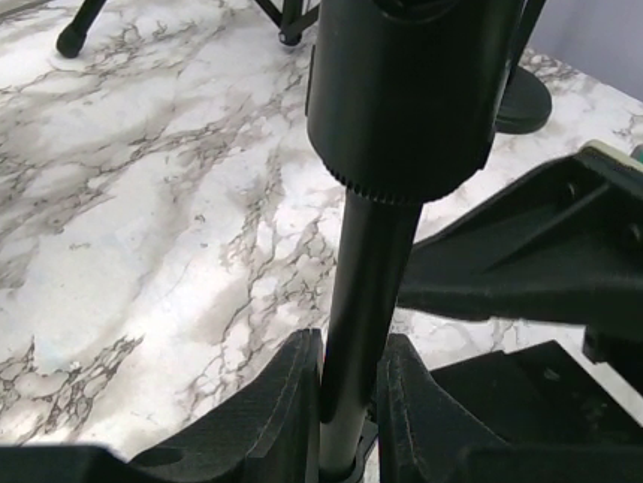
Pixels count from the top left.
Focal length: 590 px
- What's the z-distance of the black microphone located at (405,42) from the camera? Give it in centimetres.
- 6 centimetres.
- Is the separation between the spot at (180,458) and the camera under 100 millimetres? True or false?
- True.
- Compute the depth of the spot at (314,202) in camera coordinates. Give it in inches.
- 18 inches.
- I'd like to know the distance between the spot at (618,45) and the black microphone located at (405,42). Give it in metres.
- 0.70 metres.
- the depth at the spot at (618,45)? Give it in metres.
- 0.64 metres.
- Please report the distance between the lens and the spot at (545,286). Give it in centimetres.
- 15 centimetres.
